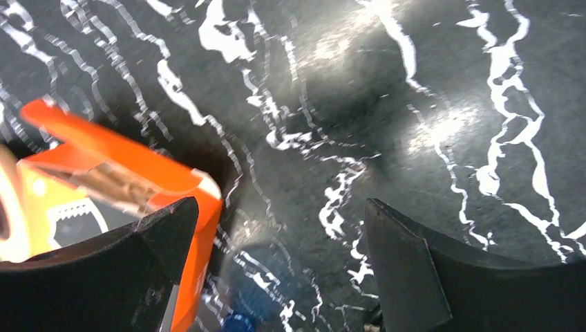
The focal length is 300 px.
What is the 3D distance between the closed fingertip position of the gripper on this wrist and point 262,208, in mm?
90

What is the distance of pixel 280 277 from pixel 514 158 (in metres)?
0.193

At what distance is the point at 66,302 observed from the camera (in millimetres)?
64

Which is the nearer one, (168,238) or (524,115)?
(168,238)

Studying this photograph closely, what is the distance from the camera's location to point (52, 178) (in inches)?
7.87

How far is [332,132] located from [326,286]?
13.2 cm

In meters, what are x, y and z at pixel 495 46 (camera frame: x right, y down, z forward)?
(0.111, -0.067, 0.163)

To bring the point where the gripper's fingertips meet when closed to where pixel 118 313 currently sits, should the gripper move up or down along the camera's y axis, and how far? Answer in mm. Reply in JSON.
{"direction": "down", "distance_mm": 23}

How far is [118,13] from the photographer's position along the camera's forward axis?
0.677 feet

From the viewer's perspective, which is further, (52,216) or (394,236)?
(52,216)

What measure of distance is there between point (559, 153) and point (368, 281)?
15.2cm

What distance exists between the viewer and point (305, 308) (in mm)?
263

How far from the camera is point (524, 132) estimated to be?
0.174 m

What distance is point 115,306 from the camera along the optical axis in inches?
3.22

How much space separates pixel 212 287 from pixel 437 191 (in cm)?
21.3

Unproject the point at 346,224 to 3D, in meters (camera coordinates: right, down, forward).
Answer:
(0.040, 0.041, 0.224)

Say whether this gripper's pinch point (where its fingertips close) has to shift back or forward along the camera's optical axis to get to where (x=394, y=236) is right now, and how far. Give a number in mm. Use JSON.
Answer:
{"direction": "back", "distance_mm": 44}

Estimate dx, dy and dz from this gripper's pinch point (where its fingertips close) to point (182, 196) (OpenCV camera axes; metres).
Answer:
(-0.060, -0.001, 0.034)

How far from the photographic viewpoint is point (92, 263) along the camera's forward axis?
7.2 cm

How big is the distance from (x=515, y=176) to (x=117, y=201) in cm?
25.8

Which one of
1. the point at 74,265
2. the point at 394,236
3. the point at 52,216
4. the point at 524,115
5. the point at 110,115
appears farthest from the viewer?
the point at 110,115

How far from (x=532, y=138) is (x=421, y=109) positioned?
0.065 m

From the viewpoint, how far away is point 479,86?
6.74 inches

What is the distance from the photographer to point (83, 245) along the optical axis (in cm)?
8.6

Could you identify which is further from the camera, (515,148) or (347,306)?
(347,306)

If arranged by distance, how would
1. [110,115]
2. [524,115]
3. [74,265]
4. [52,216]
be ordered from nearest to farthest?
[74,265] < [524,115] < [52,216] < [110,115]

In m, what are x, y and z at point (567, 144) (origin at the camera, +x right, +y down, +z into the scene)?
(0.159, -0.014, 0.171)
